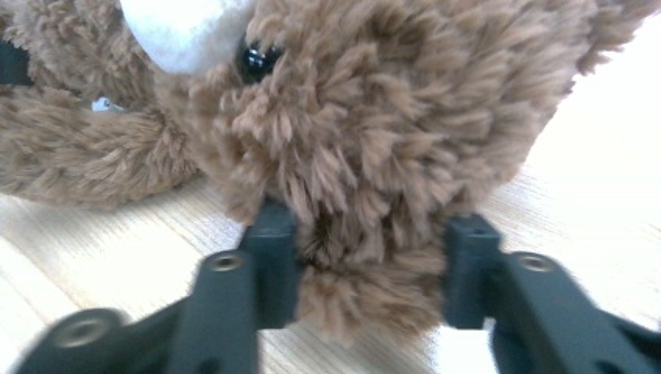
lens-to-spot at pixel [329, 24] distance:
81 millimeters.
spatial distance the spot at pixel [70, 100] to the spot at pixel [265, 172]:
113 millimeters.
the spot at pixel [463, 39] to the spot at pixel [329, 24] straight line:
32 millimeters.
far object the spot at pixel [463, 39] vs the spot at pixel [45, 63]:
The spot at pixel [45, 63].
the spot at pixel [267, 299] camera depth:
77 millimeters.
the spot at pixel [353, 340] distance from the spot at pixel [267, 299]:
27 millimeters.
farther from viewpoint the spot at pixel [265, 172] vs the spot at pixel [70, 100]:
The spot at pixel [70, 100].
